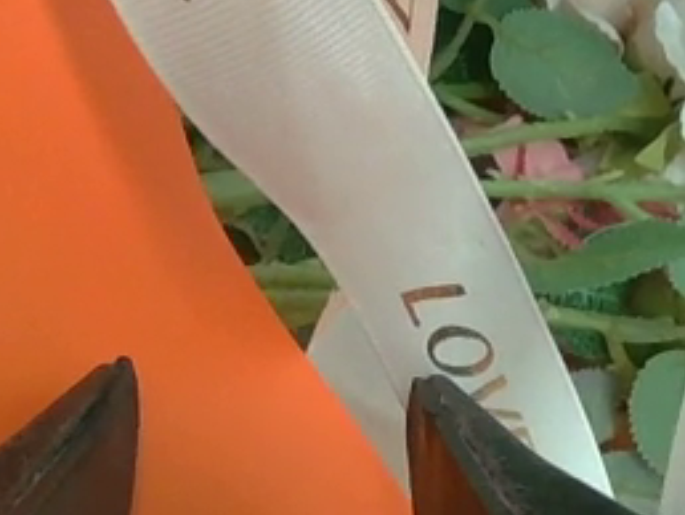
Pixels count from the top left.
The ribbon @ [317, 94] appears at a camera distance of 123 mm.
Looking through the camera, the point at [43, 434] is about 113 mm away.
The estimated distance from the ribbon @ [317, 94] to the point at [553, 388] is 60 mm.
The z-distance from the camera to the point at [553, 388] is 154 mm.
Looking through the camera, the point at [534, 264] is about 225 mm away.
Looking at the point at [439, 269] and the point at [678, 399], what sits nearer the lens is the point at [439, 269].
